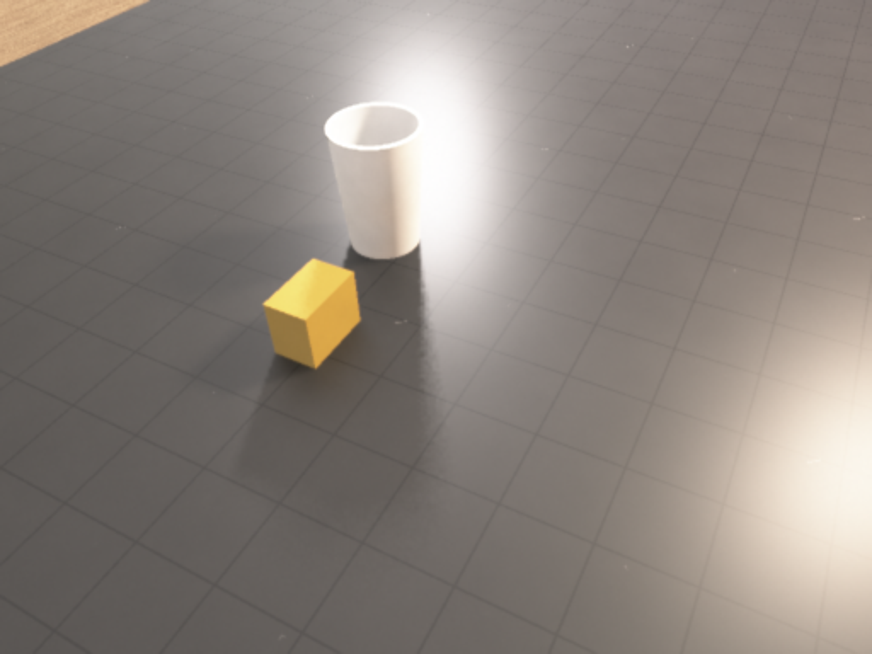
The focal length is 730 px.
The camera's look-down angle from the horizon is 42°.
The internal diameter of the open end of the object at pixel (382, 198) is 58 mm.
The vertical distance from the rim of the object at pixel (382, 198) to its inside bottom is 80 mm.
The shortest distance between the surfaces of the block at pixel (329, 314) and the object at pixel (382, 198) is 55 mm.
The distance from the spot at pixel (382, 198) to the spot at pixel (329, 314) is 92 mm.
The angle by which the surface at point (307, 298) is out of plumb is 90°.
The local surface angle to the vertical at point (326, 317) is 0°.
